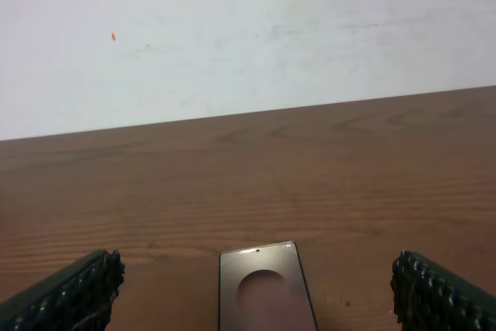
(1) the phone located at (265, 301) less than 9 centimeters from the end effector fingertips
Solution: No.
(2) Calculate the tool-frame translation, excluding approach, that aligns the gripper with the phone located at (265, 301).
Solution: Right by 0.7 centimeters; down by 15.6 centimeters.
